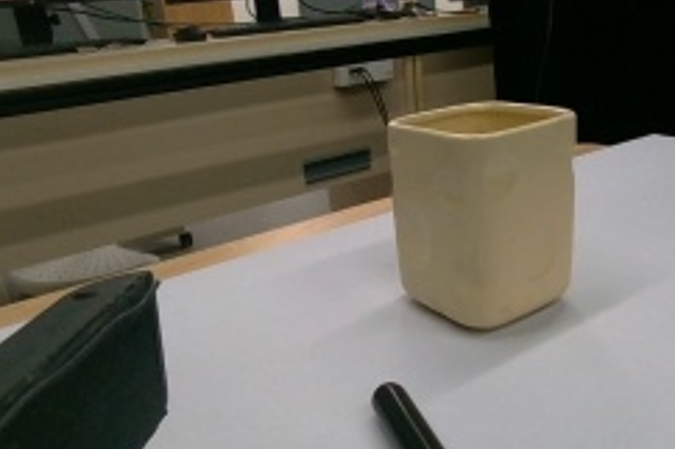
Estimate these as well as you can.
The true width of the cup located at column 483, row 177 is 9.9 centimeters.
